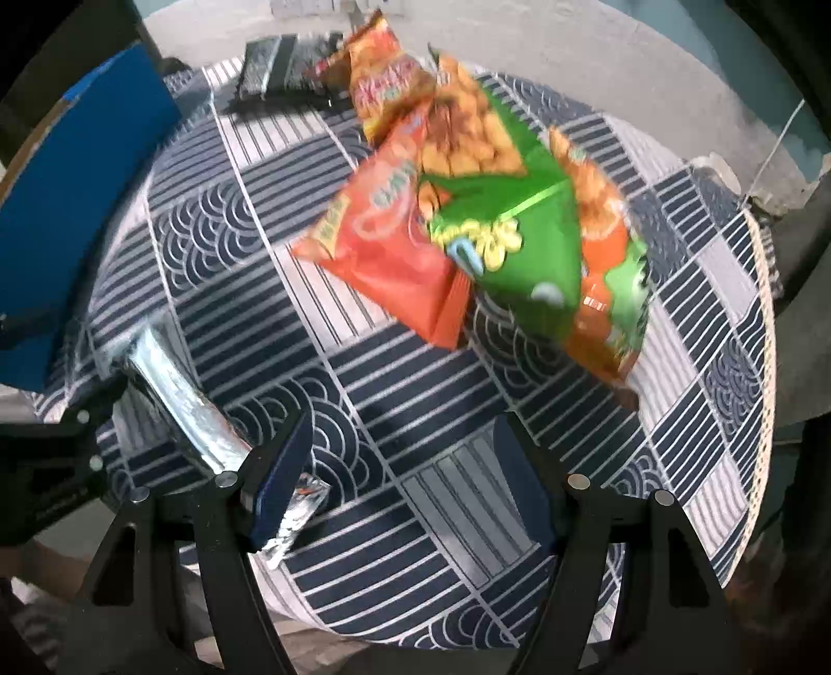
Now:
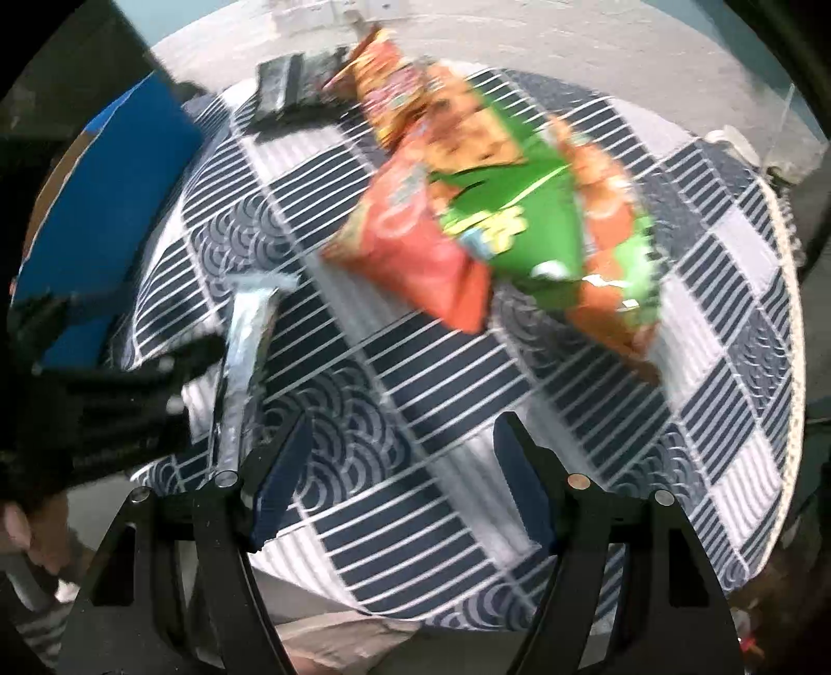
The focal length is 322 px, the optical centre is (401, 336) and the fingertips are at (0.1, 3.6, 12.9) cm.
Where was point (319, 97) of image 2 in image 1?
[306, 82]
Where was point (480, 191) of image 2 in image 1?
[474, 199]
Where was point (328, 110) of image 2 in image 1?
[315, 97]
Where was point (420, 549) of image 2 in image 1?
[390, 571]
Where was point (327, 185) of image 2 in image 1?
[305, 177]
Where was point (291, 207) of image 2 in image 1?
[264, 198]
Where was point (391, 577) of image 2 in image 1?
[361, 600]
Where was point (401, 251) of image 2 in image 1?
[380, 255]
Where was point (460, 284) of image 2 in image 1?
[442, 296]
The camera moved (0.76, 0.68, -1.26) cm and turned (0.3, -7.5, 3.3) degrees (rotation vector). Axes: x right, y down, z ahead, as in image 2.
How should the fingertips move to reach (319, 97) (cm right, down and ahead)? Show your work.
Match in image 1: (306, 82)
Lens distortion: too large to triangulate
Depth by eye ≈ 19.3 cm
Right of the camera ≈ -6.4 cm
Down from the camera ≈ -18.6 cm
From the fingertips = (right, down, depth) - fingertips = (-6.4, -18.6, 19.3) - (0.1, 3.6, 12.9) = (-6.5, -22.2, 6.4) cm
Between the fingers? no
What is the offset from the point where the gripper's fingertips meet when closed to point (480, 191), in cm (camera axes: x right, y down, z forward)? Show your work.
Match in image 1: (474, 199)
Lens distortion: small
Without the rotation = (474, 199) rotated by (-0.3, 7.5, -3.3) degrees = (511, 190)
Parallax in x = 511 - 480 = 31 px
Pixels from centre = 511 - 401 = 110 px
Depth = (focal length × move right - pixels from centre × move ahead) / parallax = (322 × 0.76 - 110 × (-1.26)) / 31 = (244.72 - (-138.6)) / 31 = 383.32 / 31 = 12.4 cm
Right of the camera ≈ 3.4 cm
Down from the camera ≈ -6.2 cm
From the fingertips = (right, down, depth) - fingertips = (3.4, -6.2, 12.4) - (0.1, 3.6, 12.9) = (3.3, -9.8, -0.5) cm
Between the fingers? no
